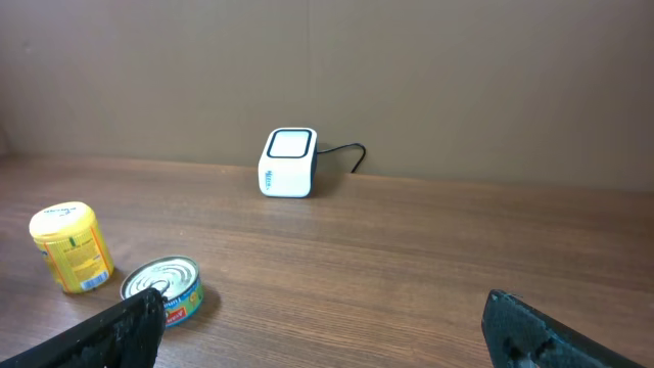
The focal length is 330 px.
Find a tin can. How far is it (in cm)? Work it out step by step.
Pixel: (64, 228)
Opposite edges: (53, 205), (94, 287)
Size in pixels = √((94 - 53)² + (287 - 205)²) = 92 px
Physical size ≈ 10.1 cm
Depth = focal length × physical size / size in pixels = 330 × 10.1 / 92 = 36.2 cm
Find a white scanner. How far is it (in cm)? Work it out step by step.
Pixel: (287, 163)
Opposite edges: (260, 162), (316, 162)
Size in pixels = 316 - 260 = 56 px
Physical size ≈ 9.4 cm
Depth = focal length × physical size / size in pixels = 330 × 9.4 / 56 = 55.4 cm
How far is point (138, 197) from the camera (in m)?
0.588
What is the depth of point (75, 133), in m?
0.801
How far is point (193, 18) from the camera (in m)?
0.610
